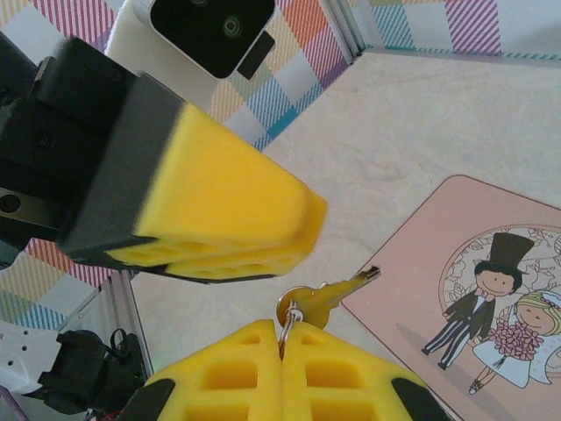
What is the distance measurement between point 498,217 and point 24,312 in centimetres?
83.7

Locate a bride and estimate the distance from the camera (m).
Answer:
[526,338], 0.234 m

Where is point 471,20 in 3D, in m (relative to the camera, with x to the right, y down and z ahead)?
(0.310, -0.304, 0.544)

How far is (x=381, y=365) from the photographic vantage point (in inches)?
2.68

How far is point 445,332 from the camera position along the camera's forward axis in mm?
262

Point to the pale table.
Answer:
(421,114)

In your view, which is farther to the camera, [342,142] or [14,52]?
[342,142]

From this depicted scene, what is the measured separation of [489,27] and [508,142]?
0.731 feet

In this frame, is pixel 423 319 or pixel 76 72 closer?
pixel 76 72

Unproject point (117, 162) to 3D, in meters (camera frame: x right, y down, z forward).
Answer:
(-0.048, -0.015, 0.103)

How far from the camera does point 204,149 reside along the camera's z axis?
0.082 meters

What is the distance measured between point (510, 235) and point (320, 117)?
1.552 feet

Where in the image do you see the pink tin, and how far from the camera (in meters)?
[421, 263], 0.306 meters

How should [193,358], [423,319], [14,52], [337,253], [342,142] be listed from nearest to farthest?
[193,358] < [14,52] < [423,319] < [337,253] < [342,142]

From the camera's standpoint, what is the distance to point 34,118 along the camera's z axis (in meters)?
0.105

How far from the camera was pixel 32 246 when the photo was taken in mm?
657

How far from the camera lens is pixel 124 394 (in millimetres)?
472

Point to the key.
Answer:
(333, 292)

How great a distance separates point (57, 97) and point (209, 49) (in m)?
0.064

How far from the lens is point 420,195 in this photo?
1.490 ft

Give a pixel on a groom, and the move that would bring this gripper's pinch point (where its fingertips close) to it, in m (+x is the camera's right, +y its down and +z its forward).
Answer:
(478, 298), offset (0.155, 0.032, 0.171)

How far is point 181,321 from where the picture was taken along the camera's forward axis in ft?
1.810
